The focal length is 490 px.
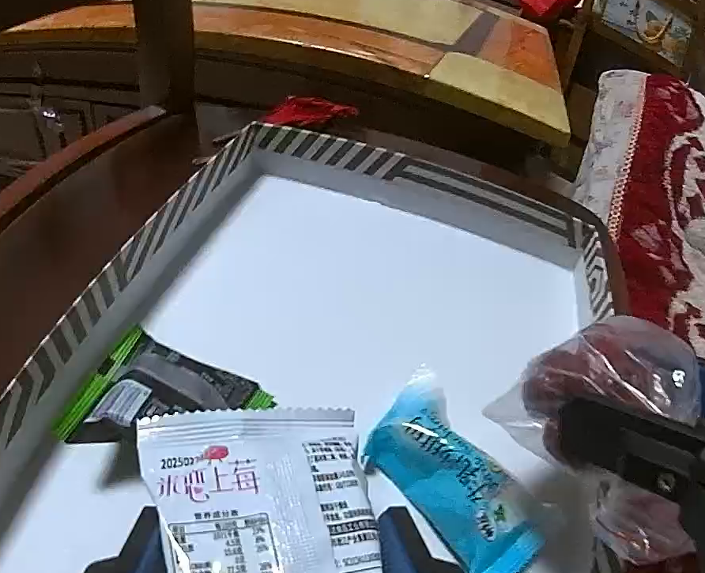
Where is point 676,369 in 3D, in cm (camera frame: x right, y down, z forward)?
(9.3, 1.7, 11.4)

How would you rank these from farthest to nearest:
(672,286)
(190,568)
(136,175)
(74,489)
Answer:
1. (672,286)
2. (136,175)
3. (74,489)
4. (190,568)

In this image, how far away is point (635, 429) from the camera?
0.339 ft

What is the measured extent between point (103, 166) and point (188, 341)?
0.19 meters

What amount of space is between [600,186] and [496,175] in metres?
0.20

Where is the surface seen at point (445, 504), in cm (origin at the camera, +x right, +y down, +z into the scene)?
(3.4, 7.2, 15.2)

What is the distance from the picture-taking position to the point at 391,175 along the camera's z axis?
29.3cm

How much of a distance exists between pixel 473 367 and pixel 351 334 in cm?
6.0

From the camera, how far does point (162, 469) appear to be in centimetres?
10.6

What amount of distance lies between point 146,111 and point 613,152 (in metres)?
0.50

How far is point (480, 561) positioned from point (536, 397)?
59mm

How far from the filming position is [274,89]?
56.7 cm

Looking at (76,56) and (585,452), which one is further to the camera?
(76,56)

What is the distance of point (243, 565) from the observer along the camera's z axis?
0.293 ft

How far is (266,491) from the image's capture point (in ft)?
0.35

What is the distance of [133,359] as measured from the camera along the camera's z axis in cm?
16.1

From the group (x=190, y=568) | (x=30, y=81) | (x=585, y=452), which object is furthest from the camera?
(x=30, y=81)

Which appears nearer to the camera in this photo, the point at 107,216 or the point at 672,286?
the point at 107,216

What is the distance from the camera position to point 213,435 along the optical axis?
0.383ft

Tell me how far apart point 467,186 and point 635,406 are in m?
0.19

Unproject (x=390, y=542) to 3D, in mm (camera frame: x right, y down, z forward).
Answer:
(10, 56, 97)

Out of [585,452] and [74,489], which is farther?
[74,489]

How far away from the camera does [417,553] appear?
9.0cm
